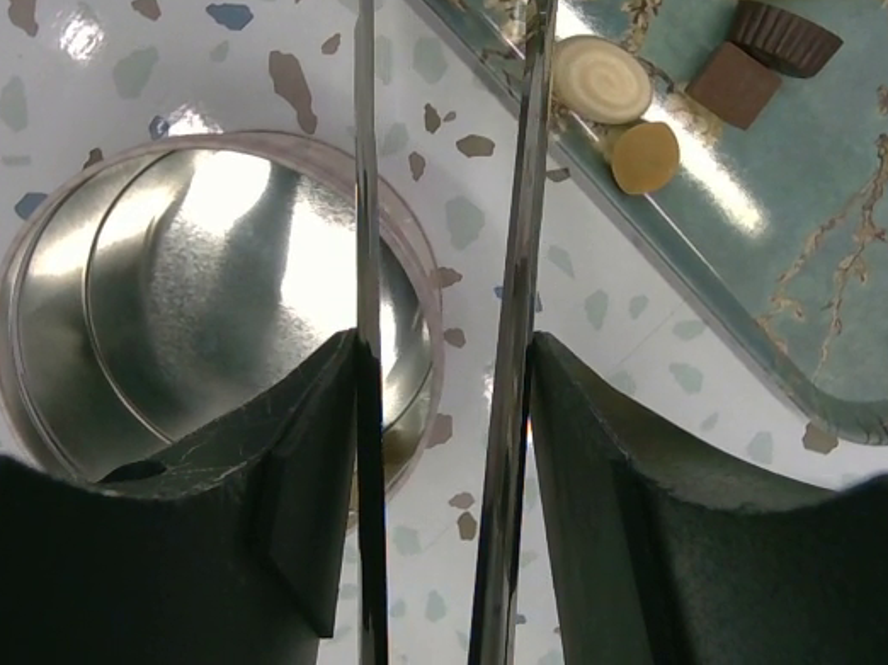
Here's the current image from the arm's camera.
the open round tin seen at (150,291) distance along gripper axis (cm) ... 7.2
sideways alignment to the open round tin seen at (150,291) (cm; use signs: + is right) ... -11.2
